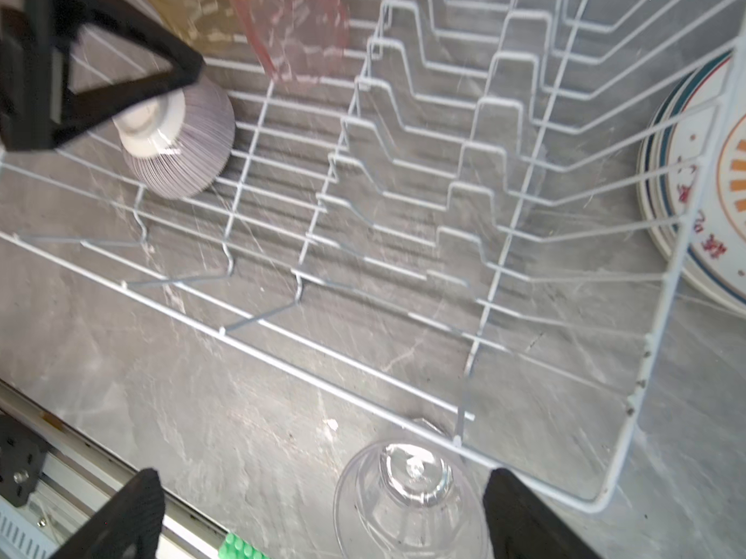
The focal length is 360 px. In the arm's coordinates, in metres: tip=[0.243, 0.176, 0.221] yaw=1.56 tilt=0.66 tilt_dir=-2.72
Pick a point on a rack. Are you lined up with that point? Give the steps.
Rack: at (425, 188)
Where the gripper would land if it went straight down: (406, 378)
Gap right in the picture ≈ 0.020 m
Gap up in the picture ≈ 0.146 m
Picture right, in the arm's axes = (cos(yaw), sin(yaw)) = (cos(1.56), sin(1.56)) = (0.011, 1.000)
Picture up, in the arm's axes = (-sin(yaw), cos(yaw)) = (-1.000, 0.011)
Move = gap right × picture right + gap up × picture up = 0.020 × (0.011, 1.000) + 0.146 × (-1.000, 0.011) = (-0.146, 0.022) m
New position = tip + move = (0.243, 0.176) + (-0.146, 0.022) = (0.097, 0.198) m
Length of the move = √((-0.146)² + 0.022²) = 0.148 m
Lined up (within 0.02 m)? 0.148 ≥ 0.02, so no
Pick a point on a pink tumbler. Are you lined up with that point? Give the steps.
Pink tumbler: at (285, 1)
Where the gripper would land if it went straight down: (406, 378)
Gap right in the picture ≈ -0.064 m
Gap up in the picture ≈ 0.246 m
Picture right, in the arm's axes = (cos(yaw), sin(yaw)) = (cos(1.56), sin(1.56)) = (0.011, 1.000)
Picture up, in the arm's axes = (-sin(yaw), cos(yaw)) = (-1.000, 0.011)
Move = gap right × picture right + gap up × picture up = -0.064 × (0.011, 1.000) + 0.246 × (-1.000, 0.011) = (-0.247, -0.061) m
New position = tip + move = (0.243, 0.176) + (-0.247, -0.061) = (-0.004, 0.115) m
Length of the move = √((-0.247)² + (-0.061)²) = 0.254 m
Lined up (within 0.02 m)? 0.254 ≥ 0.02, so no
